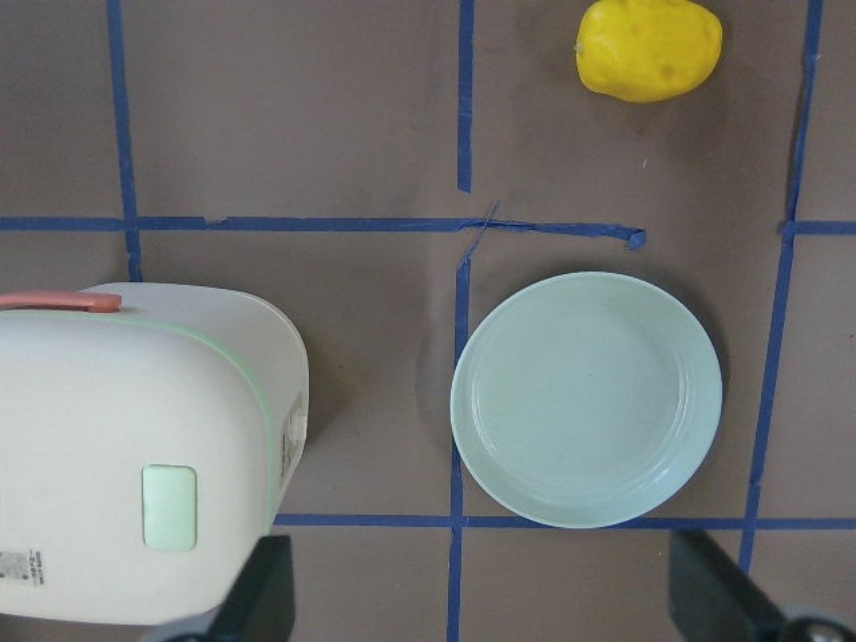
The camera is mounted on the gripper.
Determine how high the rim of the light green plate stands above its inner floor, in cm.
1.5 cm.
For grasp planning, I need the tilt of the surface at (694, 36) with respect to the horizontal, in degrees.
13°.
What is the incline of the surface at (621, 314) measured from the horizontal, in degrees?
18°.
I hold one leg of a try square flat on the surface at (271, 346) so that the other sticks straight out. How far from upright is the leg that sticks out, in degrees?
87°.
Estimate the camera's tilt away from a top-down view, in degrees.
13°.
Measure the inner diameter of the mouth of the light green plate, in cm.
18.5 cm.
